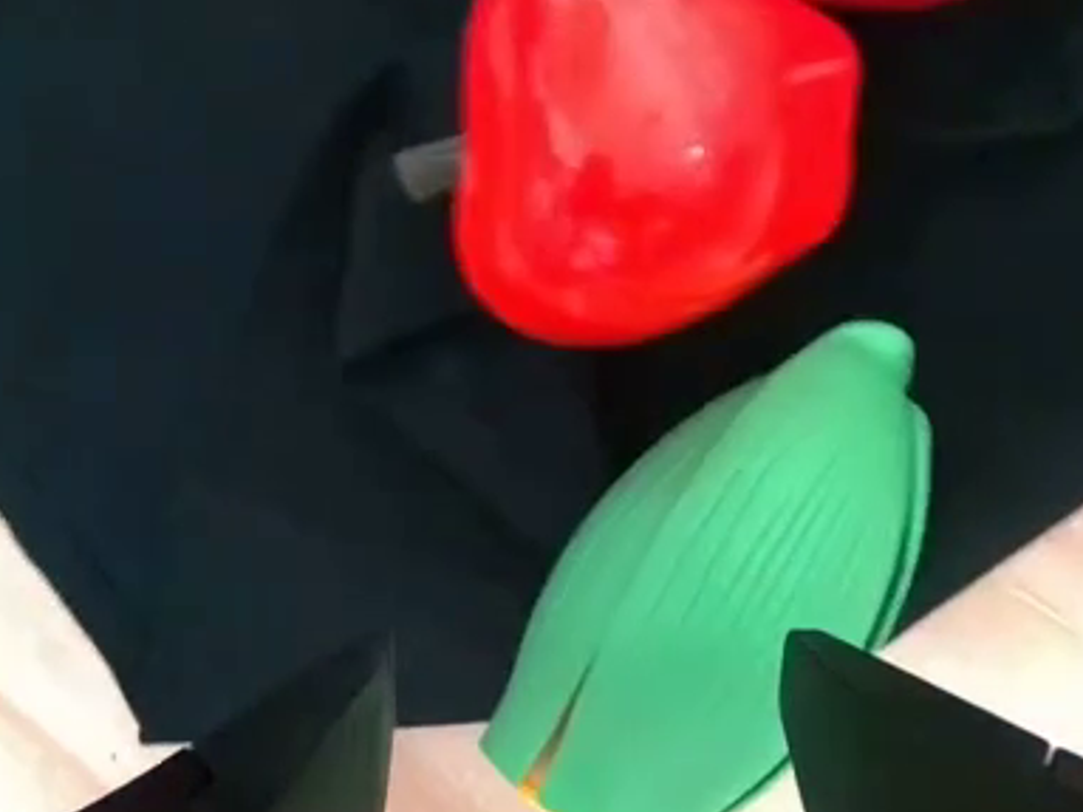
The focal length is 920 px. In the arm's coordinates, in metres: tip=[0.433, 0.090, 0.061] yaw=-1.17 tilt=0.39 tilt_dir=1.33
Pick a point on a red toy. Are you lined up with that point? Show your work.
Red toy: at (651, 142)
Spot straight below the gripper: (633, 629)
Gap right in the picture ≈ 0.001 m
Gap up in the picture ≈ 0.065 m
Picture right, in the arm's axes = (cos(yaw), sin(yaw)) = (cos(-1.17), sin(-1.17)) = (0.390, -0.921)
Picture up, in the arm's axes = (-sin(yaw), cos(yaw)) = (0.921, 0.390)
Move = gap right * picture right + gap up * picture up = 0.001 * (0.390, -0.921) + 0.065 * (0.921, 0.390) = (0.060, 0.024) m
New position = tip + move = (0.433, 0.090) + (0.060, 0.024) = (0.493, 0.114) m
Distance to move = sqrt(0.060^2 + 0.024^2) = 0.065 m
Lined up (within 0.02 m)? 0.065 >= 0.02, so no
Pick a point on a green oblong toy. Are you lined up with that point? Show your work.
Green oblong toy: at (719, 595)
Spot straight below the gripper: (633, 629)
Gap right in the picture ≈ 0.011 m
Gap up in the picture ≈ 0.005 m
Picture right, in the arm's axes = (cos(yaw), sin(yaw)) = (cos(-1.17), sin(-1.17)) = (0.390, -0.921)
Picture up, in the arm's axes = (-sin(yaw), cos(yaw)) = (0.921, 0.390)
Move = gap right * picture right + gap up * picture up = 0.011 * (0.390, -0.921) + 0.005 * (0.921, 0.390) = (0.009, -0.008) m
New position = tip + move = (0.433, 0.090) + (0.009, -0.008) = (0.442, 0.082) m
Distance to move = sqrt(0.009^2 + (-0.008)^2) = 0.012 m
Lined up (within 0.02 m)? 0.012 < 0.02, so yes
